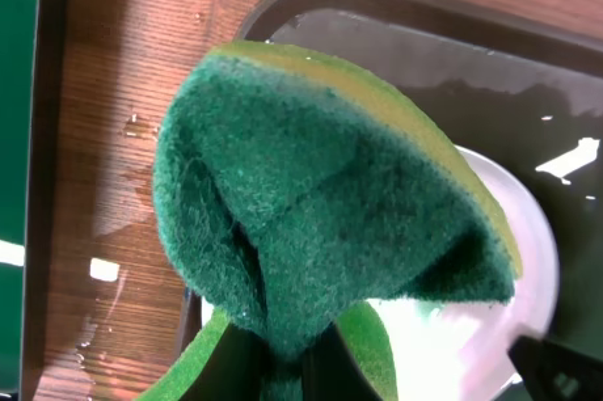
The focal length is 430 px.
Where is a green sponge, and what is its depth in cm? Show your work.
Location: (327, 206)
Endpoints: (282, 46), (355, 302)
Span in pixels = √((355 - 282)² + (302 - 46)²) = 266 px
Physical span ≈ 4.4 cm
Distance from the camera = focal length × physical span / span in pixels = 430 × 4.4 / 266 = 7.1 cm
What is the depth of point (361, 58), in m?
0.203
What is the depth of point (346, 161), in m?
0.065
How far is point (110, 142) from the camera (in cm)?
20.8
